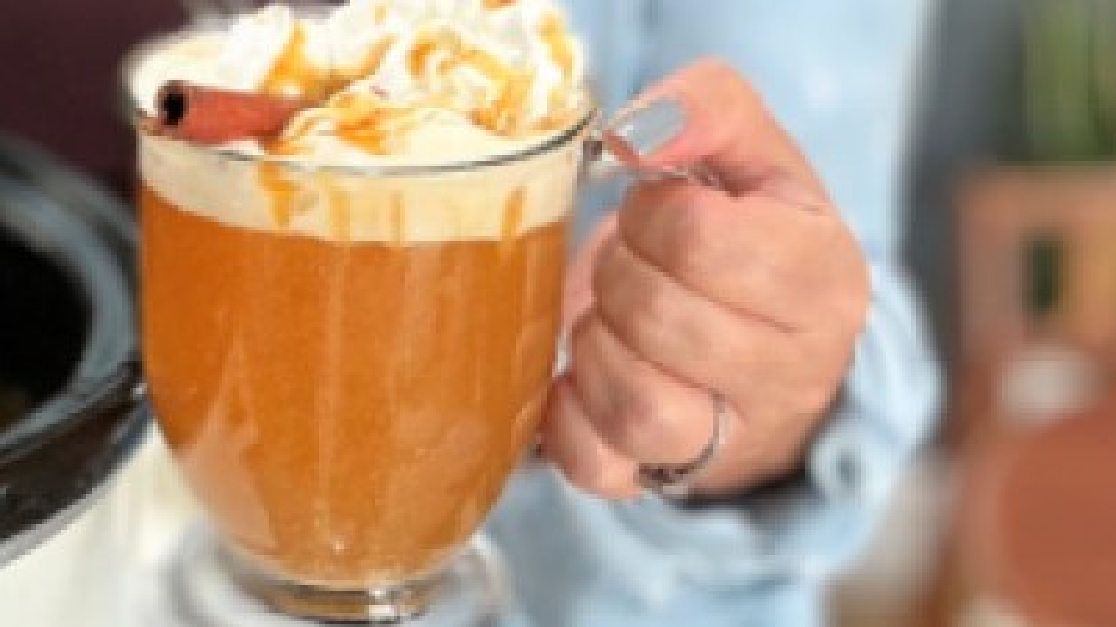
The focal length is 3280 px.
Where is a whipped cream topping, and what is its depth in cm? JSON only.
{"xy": [390, 106], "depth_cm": 67.3}
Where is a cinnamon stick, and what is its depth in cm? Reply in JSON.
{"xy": [217, 112], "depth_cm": 67.1}
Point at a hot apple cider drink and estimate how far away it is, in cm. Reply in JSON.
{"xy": [356, 270], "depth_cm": 67.2}
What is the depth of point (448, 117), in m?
0.67
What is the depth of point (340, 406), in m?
0.69
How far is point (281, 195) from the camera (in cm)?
66.7
